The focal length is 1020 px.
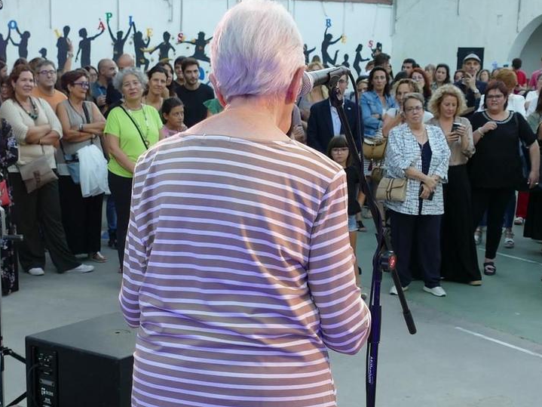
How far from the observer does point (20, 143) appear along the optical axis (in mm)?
8248

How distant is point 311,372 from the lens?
2097mm

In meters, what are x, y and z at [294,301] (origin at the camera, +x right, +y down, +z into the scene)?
(0.05, 0.20, 2.09)

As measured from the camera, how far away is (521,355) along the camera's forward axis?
22.5 ft

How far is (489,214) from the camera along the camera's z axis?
376 inches

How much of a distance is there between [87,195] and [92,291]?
1091 mm

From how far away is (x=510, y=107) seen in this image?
1175cm

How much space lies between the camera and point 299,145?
7.17 ft

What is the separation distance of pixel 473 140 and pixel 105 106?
152 inches

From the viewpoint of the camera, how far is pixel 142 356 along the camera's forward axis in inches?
84.8

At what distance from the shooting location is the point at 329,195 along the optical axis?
6.94 ft

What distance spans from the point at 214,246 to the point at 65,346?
256 centimetres

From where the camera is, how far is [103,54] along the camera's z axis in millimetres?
20356

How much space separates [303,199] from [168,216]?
282 millimetres

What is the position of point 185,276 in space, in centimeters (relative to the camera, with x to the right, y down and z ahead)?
(-18, 15, 209)

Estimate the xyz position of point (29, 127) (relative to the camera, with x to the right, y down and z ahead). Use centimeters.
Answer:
(-195, -61, 820)

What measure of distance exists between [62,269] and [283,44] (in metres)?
7.00

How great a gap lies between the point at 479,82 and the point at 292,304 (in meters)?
14.7
